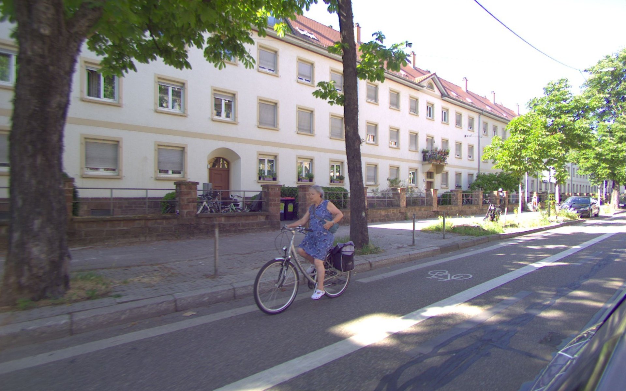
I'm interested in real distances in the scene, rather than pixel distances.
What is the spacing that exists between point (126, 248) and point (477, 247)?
31.2 feet

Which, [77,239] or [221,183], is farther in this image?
[221,183]

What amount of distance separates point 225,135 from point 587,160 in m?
30.1

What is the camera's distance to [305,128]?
20.3m

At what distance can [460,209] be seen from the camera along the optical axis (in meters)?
20.0

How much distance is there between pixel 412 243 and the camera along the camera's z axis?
9.24 m

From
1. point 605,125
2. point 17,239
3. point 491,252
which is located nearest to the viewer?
point 17,239

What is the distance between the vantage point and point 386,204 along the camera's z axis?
1794 centimetres

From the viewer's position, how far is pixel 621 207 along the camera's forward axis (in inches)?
1233

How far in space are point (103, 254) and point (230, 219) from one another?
3.99m

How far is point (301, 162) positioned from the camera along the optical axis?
20.6m

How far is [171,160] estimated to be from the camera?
1525 centimetres

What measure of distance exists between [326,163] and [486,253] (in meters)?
13.6

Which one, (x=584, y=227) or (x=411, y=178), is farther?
(x=411, y=178)

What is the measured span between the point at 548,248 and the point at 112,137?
52.8ft

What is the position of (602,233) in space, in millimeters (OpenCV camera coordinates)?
(11430, 1554, 12592)

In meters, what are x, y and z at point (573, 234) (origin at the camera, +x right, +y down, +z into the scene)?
(10.10, 1.56, 12.33)

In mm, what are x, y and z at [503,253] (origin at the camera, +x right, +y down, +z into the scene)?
(5078, 1556, 8431)

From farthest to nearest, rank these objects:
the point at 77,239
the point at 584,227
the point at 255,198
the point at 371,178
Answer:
1. the point at 371,178
2. the point at 584,227
3. the point at 255,198
4. the point at 77,239

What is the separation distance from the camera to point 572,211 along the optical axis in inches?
777

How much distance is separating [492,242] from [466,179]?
83.1 feet

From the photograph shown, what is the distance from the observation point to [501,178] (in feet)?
102

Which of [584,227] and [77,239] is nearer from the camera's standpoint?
[77,239]
